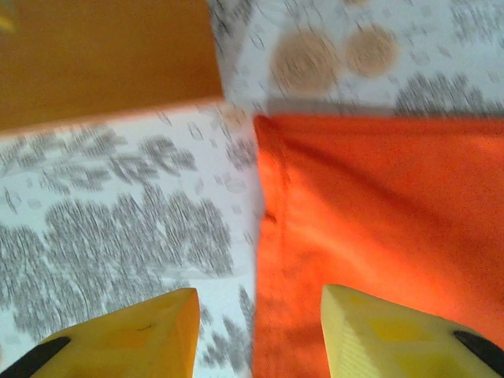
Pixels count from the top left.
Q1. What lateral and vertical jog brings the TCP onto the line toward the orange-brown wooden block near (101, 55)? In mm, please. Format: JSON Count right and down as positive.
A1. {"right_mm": -79, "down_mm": -66}

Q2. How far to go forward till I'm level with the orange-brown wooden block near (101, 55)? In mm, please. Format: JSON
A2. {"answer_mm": 98}

